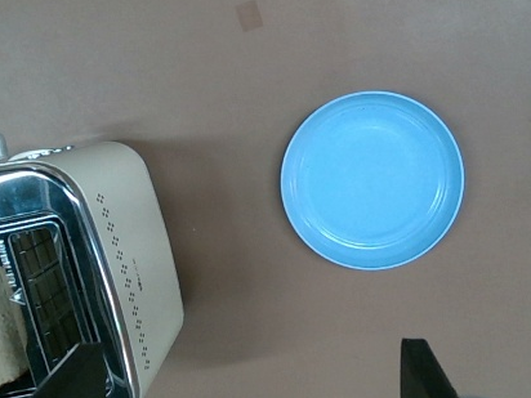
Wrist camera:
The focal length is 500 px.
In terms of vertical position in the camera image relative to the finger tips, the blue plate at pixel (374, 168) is further up.
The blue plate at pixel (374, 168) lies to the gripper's right.
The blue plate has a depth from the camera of 22 inches.
